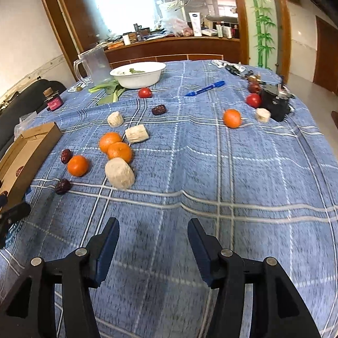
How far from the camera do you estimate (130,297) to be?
0.361ft

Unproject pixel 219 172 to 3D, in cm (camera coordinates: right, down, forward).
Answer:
(6.3, 0.4, 19.1)

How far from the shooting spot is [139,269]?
5.10 inches

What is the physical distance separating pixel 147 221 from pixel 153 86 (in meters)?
0.348

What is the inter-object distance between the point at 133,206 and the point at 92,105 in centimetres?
33.0

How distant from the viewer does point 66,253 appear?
14.2cm

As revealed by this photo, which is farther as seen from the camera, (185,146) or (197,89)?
(197,89)

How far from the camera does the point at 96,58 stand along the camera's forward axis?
1.253 ft

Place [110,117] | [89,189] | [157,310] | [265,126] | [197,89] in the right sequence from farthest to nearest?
[197,89] > [110,117] > [265,126] > [89,189] > [157,310]

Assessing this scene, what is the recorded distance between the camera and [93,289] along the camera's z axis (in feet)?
0.377

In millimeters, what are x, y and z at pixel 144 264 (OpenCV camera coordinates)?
(-22, 92, 132)

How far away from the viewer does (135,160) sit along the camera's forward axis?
8.82 inches

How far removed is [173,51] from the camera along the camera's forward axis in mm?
755

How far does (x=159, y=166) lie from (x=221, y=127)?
4.80 inches

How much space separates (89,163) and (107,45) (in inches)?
47.39

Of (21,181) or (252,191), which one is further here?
(21,181)

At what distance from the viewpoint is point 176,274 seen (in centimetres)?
12.3

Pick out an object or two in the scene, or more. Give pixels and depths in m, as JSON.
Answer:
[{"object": "blue pen", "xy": [206, 88], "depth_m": 0.333}]
